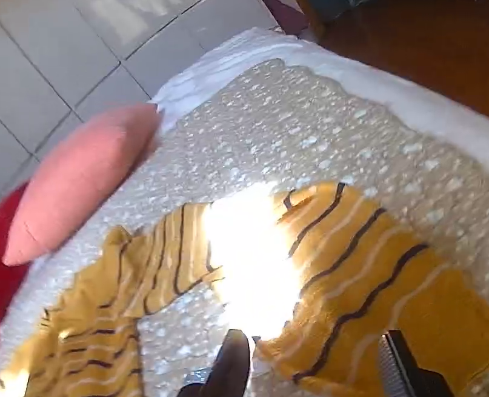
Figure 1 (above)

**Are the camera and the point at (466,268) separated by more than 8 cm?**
Yep.

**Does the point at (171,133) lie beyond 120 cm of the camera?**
Nope.

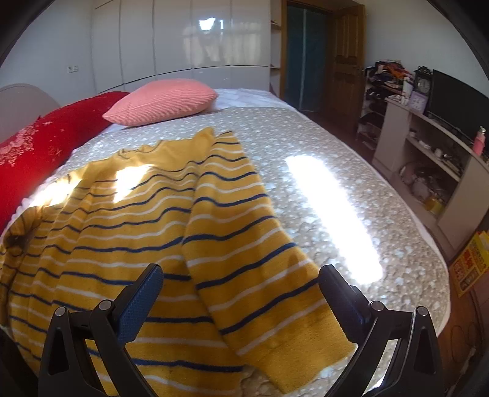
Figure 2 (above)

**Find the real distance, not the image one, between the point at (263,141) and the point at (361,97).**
A straight line from the point at (263,141) to the point at (361,97) would be 226.3 cm long.

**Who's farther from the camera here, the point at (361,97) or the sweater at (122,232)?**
In this photo, of the point at (361,97) and the sweater at (122,232), the more distant one is the point at (361,97).

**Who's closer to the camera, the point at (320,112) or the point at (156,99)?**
Comparing how far the point at (320,112) and the point at (156,99) are from the camera, the nearer is the point at (156,99).

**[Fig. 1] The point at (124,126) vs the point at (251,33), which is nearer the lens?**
Between the point at (124,126) and the point at (251,33), the one that comes first in depth is the point at (124,126).

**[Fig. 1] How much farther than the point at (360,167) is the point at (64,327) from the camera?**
From the viewpoint, the point at (64,327) is farther than the point at (360,167) by approximately 14.8 cm.

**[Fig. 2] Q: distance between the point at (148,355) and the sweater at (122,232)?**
The straight-line distance between the point at (148,355) and the sweater at (122,232) is 15.1 cm.

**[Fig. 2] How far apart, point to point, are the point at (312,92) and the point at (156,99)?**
The direct distance between the point at (312,92) and the point at (156,99) works out to 307.0 cm.

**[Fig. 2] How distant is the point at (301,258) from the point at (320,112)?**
The point at (301,258) lies at a distance from the point at (320,112) of about 333.4 cm.

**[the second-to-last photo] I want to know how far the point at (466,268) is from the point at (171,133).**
Straight-line distance, the point at (466,268) to the point at (171,133): 66.4 cm.

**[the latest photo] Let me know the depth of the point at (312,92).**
From the look of it, the point at (312,92) is 260.3 cm from the camera.

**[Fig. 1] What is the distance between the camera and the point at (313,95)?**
The depth of the point at (313,95) is 45.0 cm.

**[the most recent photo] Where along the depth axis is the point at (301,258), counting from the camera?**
Looking through the camera, the point at (301,258) is about 16.1 cm away.

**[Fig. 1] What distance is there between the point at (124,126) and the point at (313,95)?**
The point at (313,95) lies at a distance from the point at (124,126) of about 39.4 cm.

